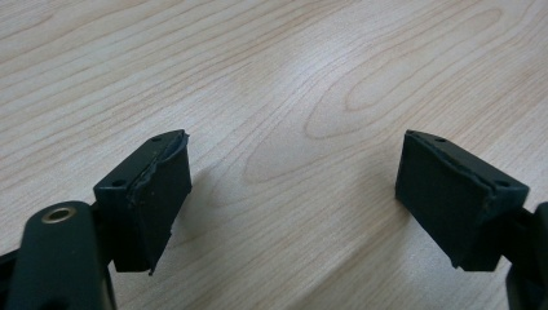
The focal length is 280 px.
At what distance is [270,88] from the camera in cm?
12.3

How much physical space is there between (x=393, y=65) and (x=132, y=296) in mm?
139

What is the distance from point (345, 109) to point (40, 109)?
5.12 inches

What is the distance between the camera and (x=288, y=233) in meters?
0.099

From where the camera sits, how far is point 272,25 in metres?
0.138

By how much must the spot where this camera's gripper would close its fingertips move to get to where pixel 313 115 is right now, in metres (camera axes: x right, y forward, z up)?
(0.007, 0.006, 0.019)

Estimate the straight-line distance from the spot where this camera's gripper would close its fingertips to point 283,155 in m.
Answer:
0.006

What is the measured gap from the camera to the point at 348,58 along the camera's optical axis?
0.426ft

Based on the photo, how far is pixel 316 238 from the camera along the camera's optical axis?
9.9cm

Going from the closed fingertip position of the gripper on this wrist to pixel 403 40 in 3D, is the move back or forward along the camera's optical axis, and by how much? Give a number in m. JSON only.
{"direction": "forward", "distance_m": 0.023}

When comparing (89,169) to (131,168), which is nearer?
(131,168)

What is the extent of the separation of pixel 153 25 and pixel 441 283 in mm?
165

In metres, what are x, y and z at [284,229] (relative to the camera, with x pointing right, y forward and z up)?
(0.004, 0.100, -0.026)

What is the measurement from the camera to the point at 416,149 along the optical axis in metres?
0.082

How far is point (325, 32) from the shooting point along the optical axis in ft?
0.447

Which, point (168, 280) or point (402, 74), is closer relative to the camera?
point (168, 280)

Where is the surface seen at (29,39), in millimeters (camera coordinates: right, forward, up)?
(-118, 134, 56)

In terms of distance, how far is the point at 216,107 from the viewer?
119 mm

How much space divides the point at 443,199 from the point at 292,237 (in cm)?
4.9

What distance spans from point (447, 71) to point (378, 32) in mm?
37

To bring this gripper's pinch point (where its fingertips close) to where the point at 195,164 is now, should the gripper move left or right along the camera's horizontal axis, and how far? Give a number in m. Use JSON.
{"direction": "left", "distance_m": 0.040}

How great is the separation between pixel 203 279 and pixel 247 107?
0.068 metres

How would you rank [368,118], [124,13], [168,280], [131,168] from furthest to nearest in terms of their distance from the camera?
[124,13] > [368,118] > [168,280] > [131,168]

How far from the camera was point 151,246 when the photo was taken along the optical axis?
69mm

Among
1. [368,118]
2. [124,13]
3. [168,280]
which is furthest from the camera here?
[124,13]

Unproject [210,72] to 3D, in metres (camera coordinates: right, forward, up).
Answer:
(-0.029, 0.127, 0.037)
